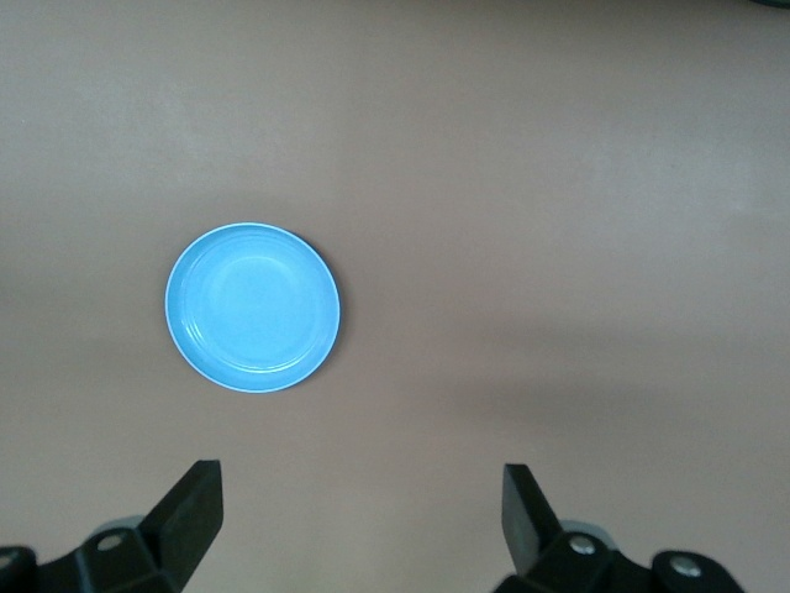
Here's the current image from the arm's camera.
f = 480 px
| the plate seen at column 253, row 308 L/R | left |
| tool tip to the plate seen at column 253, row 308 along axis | 41 cm |
